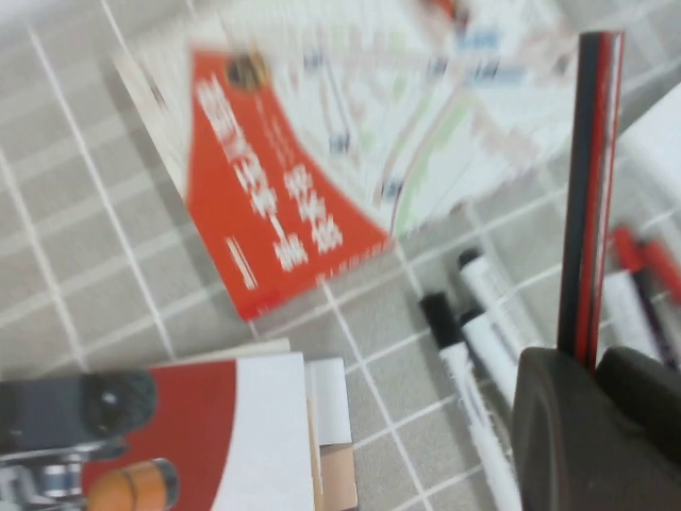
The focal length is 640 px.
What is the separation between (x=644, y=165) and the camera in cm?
37.1

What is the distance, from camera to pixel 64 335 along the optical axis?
380mm

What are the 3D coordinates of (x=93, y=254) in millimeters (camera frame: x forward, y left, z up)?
(389, 145, 6)

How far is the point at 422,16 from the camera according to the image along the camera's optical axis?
38.6 centimetres

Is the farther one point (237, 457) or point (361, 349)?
point (361, 349)

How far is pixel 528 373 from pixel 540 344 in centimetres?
26.2

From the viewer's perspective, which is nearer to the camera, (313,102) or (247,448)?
(247,448)

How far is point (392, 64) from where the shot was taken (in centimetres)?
38.2

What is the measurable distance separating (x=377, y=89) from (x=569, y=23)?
0.13 m

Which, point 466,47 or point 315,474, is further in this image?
point 466,47

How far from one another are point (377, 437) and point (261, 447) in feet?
0.21

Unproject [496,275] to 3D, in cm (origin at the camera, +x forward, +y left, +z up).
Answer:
(36.0, -9.0, -0.6)

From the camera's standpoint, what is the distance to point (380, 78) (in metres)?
0.38

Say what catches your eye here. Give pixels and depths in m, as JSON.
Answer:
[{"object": "pen", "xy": [593, 192], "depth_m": 0.104}]

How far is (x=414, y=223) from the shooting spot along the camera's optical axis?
1.198ft

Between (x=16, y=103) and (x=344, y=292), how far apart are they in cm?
24.0

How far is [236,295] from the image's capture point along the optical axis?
362 millimetres

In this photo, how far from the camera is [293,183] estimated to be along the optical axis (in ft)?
1.22
